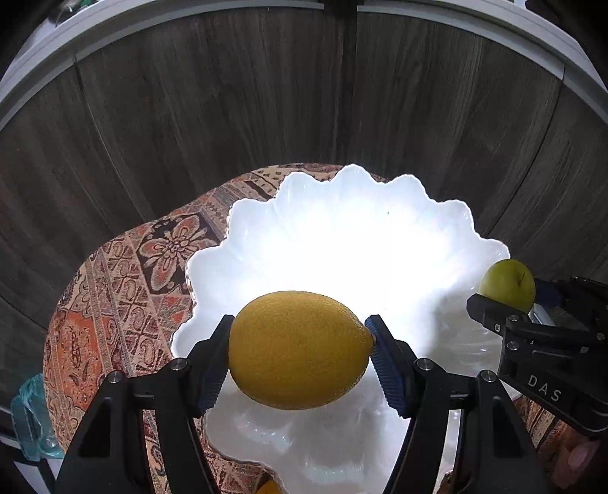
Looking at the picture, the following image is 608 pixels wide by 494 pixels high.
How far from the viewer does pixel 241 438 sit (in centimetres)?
10.4

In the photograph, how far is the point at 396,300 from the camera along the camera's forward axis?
206 millimetres

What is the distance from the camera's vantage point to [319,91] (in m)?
0.376

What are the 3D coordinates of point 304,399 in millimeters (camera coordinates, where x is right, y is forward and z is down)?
(1, 77, 54)

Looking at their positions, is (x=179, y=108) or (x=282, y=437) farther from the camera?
(x=179, y=108)

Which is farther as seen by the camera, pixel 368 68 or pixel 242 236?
pixel 368 68

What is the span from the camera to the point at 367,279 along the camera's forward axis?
21.8 cm

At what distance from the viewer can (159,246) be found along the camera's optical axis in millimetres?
250

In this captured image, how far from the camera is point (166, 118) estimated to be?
0.835ft

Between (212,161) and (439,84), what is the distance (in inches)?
15.34

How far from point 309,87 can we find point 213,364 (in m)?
0.462

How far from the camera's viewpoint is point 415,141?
328 mm

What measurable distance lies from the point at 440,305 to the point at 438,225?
3.20 inches

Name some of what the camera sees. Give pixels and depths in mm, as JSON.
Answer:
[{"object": "white bowl", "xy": [448, 212], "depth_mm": 202}, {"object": "patterned cloth", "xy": [125, 281], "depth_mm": 221}, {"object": "lemon", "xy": [300, 349], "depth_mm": 78}]

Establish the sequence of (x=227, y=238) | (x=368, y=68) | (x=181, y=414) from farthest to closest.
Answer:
(x=368, y=68)
(x=227, y=238)
(x=181, y=414)

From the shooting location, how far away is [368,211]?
23.3 cm

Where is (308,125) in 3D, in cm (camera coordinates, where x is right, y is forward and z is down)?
(1.5, 42.7, -27.3)

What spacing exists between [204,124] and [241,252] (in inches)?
10.06
